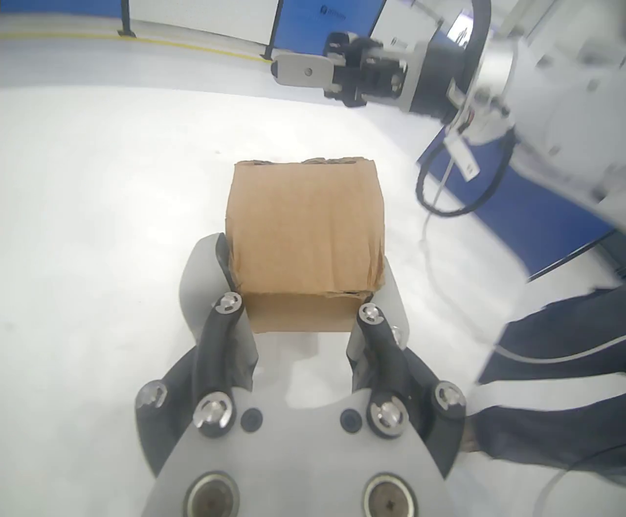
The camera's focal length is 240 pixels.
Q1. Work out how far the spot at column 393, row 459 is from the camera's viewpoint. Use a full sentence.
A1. The z-distance from the camera to the spot at column 393, row 459 is 5.1 centimetres.

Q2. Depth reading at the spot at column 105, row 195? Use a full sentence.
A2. The spot at column 105, row 195 has a depth from the camera of 22.7 centimetres.

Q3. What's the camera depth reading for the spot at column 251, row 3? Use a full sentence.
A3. Seen from the camera, the spot at column 251, row 3 lies at a depth of 215.3 centimetres.

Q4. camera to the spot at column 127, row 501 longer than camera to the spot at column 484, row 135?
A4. Nope.

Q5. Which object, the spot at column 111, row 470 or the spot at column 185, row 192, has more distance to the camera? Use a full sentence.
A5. Of the spot at column 111, row 470 and the spot at column 185, row 192, the more remote from the camera is the spot at column 185, row 192.

